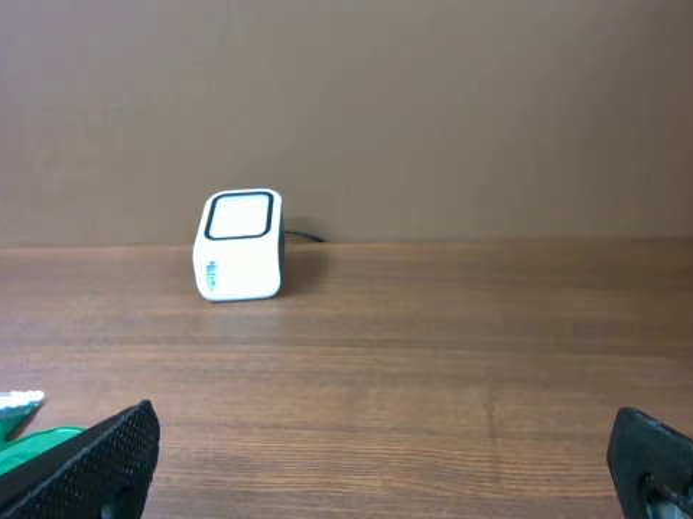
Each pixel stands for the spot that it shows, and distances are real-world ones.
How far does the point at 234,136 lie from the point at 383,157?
188mm

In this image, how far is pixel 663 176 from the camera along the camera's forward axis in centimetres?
55.3

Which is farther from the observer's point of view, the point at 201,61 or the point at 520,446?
the point at 201,61

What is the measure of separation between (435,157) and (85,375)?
435 millimetres

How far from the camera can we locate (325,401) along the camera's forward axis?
0.369 m

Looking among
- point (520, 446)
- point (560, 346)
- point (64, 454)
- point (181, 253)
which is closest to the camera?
point (64, 454)

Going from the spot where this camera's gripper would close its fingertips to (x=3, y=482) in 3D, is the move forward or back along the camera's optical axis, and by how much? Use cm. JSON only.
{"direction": "back", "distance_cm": 2.8}

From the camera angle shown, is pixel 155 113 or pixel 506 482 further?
pixel 155 113

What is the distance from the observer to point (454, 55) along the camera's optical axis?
523mm

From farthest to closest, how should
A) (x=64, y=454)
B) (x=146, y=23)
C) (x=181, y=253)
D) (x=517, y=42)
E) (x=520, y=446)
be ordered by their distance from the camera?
(x=181, y=253) > (x=146, y=23) > (x=517, y=42) > (x=520, y=446) > (x=64, y=454)

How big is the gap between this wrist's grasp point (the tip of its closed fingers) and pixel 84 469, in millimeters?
52

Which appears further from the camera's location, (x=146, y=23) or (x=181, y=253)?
(x=181, y=253)

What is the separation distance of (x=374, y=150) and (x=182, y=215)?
27.8 centimetres

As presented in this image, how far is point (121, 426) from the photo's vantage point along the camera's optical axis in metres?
0.086

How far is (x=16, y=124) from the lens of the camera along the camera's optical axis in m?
0.624

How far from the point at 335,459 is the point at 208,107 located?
44.7 centimetres

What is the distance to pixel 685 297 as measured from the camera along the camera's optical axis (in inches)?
17.98

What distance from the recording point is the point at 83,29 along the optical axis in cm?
56.1

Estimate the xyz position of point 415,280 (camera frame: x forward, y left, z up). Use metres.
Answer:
(0.532, -0.079, -0.024)

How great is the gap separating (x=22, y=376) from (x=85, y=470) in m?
0.431

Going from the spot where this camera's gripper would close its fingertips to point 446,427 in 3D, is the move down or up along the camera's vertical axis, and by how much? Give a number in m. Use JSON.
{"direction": "down", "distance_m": 0.087}

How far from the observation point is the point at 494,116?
547 millimetres

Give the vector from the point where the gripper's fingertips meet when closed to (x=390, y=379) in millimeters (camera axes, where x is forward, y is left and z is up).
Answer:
(290, -29, -65)

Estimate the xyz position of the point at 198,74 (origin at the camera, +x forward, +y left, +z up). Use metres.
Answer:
(0.568, 0.174, 0.220)

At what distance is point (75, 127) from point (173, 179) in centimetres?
13.2

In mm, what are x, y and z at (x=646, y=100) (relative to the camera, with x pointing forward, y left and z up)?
(517, -351, 187)

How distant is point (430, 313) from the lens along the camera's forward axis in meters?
0.468
